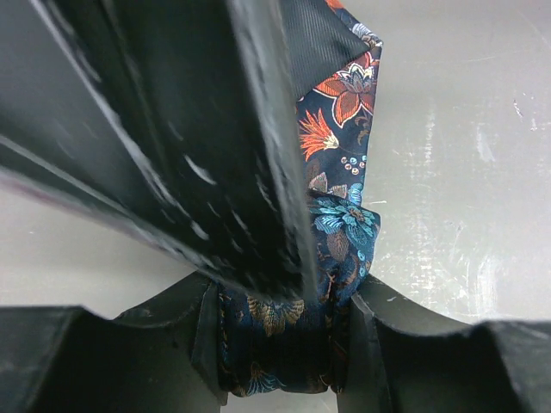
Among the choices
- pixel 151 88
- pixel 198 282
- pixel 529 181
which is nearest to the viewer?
pixel 151 88

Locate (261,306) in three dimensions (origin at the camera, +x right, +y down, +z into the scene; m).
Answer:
(-0.006, 0.031, 0.103)

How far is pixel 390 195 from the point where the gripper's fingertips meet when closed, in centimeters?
5.4

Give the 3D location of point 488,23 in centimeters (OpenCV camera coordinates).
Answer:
(9.4, -8.3, 15.0)

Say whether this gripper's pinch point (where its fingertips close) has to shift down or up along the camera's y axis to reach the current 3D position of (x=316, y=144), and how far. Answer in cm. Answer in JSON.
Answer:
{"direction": "up", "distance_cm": 4.5}

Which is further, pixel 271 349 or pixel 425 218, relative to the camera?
pixel 425 218

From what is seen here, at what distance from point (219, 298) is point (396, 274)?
9.2cm

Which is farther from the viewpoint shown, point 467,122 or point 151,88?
point 467,122

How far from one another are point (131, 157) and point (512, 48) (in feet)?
0.561

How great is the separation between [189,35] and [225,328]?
0.068m

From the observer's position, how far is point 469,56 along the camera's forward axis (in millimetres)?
150

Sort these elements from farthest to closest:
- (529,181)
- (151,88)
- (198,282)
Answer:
(529,181), (198,282), (151,88)

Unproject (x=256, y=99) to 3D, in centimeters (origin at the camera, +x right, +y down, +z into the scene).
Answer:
(-0.4, -1.7, 5.2)

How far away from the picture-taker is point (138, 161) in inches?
2.25

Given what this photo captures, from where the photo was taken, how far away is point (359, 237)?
0.358 ft

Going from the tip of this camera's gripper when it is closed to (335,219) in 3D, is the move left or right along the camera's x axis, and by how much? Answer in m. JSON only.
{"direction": "right", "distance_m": 0.017}

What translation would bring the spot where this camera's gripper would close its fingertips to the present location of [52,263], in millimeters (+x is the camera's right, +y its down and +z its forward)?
(-111, 8, 12)

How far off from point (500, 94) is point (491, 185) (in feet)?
0.135

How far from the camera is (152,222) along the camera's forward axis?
63mm

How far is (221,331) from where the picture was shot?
81 millimetres

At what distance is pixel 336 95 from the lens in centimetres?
14.3

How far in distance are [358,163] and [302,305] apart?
66mm

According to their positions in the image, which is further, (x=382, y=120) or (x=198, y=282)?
(x=382, y=120)

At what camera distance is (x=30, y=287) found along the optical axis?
0.161 meters

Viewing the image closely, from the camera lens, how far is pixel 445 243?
14.8 centimetres

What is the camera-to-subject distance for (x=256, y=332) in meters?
0.104

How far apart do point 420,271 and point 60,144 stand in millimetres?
141
